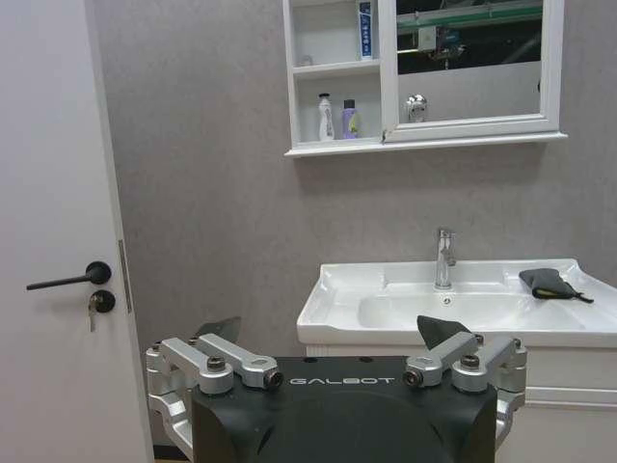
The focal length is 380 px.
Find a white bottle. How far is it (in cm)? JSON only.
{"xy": [326, 129], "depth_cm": 115.0}
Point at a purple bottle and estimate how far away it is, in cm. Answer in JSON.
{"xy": [350, 113], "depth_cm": 113.3}
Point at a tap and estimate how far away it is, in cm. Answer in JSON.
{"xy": [446, 260], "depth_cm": 112.9}
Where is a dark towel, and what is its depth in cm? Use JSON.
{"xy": [545, 282], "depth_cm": 104.8}
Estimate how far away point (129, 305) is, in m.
0.804
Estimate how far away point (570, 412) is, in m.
0.789
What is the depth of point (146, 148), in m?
1.336
